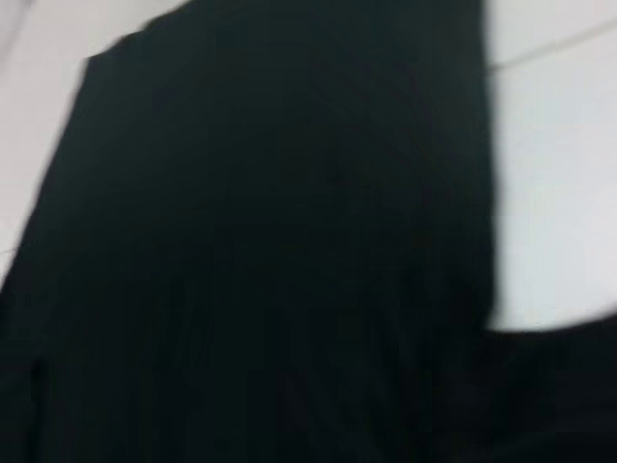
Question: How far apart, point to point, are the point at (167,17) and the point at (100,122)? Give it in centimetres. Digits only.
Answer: 13.9

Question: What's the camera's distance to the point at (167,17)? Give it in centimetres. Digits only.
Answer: 65.0

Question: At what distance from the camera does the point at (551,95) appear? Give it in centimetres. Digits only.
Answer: 31.7

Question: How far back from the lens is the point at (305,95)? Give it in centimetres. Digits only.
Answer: 44.2

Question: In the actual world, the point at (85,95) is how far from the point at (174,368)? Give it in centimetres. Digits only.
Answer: 42.4

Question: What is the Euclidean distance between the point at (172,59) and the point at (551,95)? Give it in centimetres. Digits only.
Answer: 40.4

